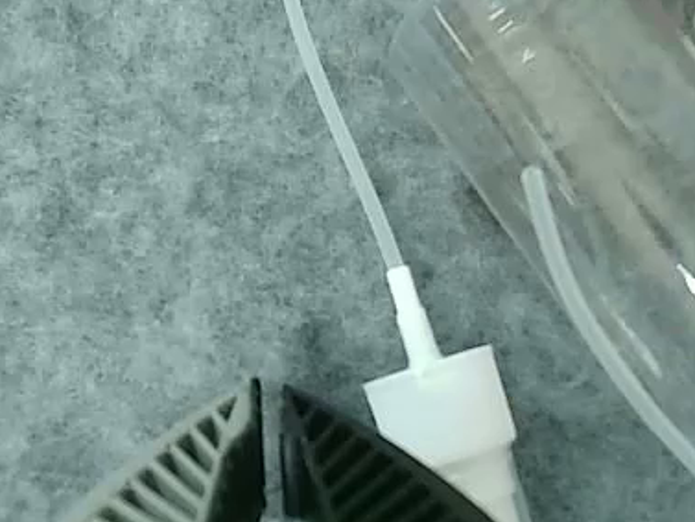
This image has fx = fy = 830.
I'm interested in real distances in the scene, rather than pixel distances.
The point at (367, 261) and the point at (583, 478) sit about 2 in from each other.
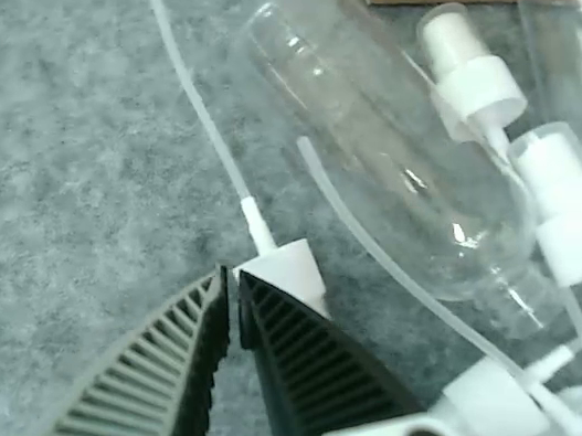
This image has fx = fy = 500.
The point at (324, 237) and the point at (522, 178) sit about 2 in from each other.
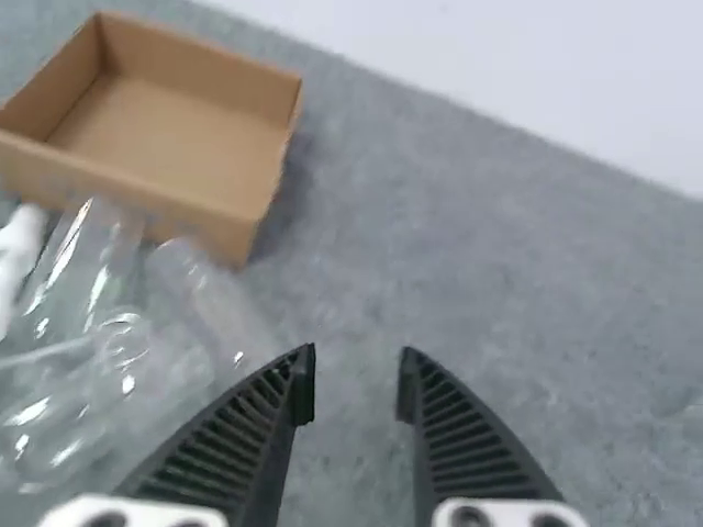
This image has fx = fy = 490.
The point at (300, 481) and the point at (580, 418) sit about 8 in from each other.
